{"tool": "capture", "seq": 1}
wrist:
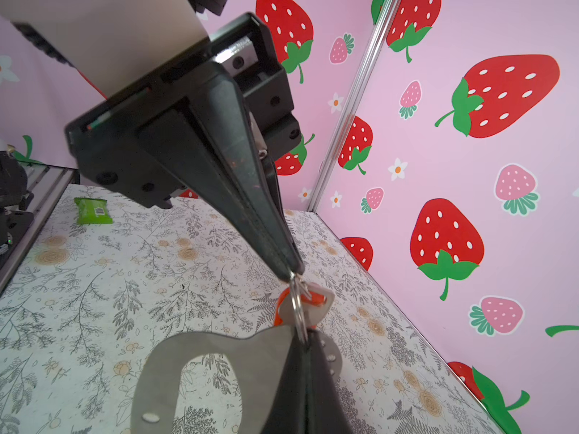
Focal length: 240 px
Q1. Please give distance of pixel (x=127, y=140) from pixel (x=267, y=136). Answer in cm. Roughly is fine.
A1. 7 cm.

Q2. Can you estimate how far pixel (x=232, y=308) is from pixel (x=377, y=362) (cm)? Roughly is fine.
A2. 28 cm.

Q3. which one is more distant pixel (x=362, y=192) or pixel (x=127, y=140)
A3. Pixel (x=362, y=192).

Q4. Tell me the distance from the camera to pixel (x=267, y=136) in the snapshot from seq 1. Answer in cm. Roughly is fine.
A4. 15 cm.

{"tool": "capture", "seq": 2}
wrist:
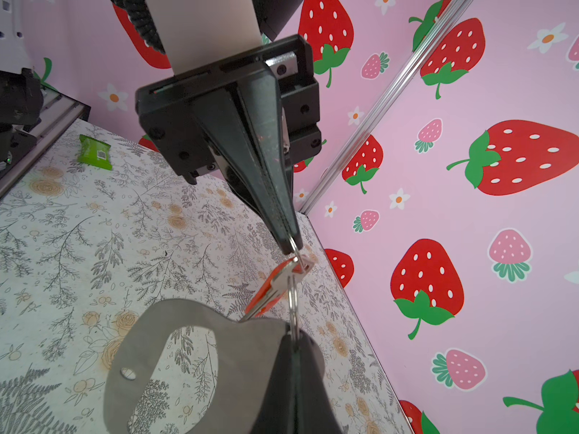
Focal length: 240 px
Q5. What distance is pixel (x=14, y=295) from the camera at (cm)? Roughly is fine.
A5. 28 cm.

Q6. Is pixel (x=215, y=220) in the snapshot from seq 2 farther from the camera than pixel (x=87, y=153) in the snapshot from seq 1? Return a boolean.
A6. True

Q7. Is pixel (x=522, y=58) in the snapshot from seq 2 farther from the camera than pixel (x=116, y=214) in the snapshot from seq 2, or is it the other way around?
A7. Pixel (x=522, y=58) in the snapshot from seq 2.

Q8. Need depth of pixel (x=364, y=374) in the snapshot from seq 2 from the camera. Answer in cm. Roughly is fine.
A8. 53 cm.

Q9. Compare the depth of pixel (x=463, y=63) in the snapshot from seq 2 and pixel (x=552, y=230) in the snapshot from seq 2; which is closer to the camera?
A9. Pixel (x=552, y=230) in the snapshot from seq 2.

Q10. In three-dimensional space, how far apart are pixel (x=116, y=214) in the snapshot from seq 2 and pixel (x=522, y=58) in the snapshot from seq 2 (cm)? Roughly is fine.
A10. 93 cm.

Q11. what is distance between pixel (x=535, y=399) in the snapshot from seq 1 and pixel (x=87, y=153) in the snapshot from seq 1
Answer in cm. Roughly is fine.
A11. 68 cm.

